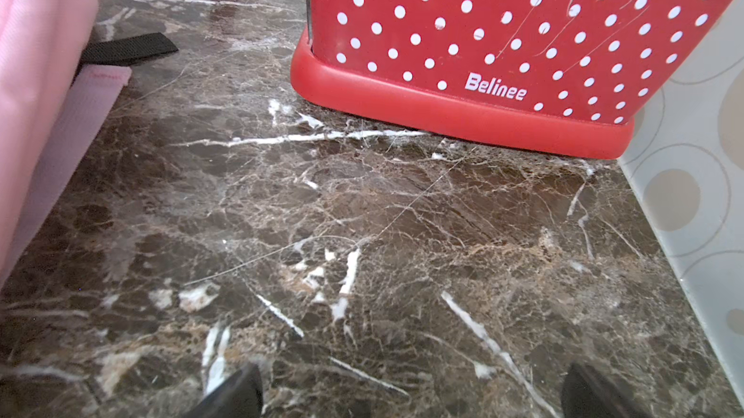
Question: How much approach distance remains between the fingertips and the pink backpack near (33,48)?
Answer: 7.9 cm

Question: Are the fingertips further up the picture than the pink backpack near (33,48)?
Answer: no

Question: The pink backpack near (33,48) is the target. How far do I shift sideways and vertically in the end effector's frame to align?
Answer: left by 15.7 cm / up by 8.2 cm

